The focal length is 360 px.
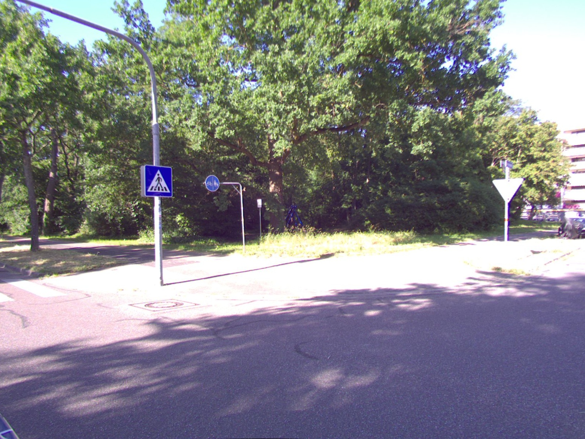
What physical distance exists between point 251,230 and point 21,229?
25.9 m

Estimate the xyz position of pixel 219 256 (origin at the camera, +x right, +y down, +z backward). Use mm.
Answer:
(-3071, 1478, -14979)

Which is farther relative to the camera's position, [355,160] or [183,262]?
[355,160]

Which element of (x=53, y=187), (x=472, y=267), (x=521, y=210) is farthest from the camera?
(x=521, y=210)

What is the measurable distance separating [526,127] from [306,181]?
92.3 ft

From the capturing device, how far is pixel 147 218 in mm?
44752

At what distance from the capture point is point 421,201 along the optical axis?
91.7 ft

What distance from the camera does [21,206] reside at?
34676mm

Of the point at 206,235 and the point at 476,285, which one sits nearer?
the point at 476,285

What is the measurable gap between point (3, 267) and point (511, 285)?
1653cm

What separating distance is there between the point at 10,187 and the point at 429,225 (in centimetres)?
4517

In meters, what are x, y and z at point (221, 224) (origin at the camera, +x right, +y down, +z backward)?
(-4.49, 0.32, -22.71)

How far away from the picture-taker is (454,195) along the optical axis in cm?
2769

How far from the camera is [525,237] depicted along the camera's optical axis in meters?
24.8

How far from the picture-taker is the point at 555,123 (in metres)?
38.9

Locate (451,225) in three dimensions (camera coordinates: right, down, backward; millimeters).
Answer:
(11470, 458, -27407)

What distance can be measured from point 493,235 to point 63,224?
39.8 metres

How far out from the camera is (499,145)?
46.7 meters

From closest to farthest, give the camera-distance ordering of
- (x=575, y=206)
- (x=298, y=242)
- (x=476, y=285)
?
(x=476, y=285) → (x=298, y=242) → (x=575, y=206)

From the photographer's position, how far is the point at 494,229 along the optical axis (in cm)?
2842

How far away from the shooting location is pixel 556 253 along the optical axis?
15069 millimetres

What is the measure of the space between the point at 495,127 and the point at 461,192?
12.3 meters

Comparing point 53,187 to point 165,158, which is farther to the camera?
point 53,187
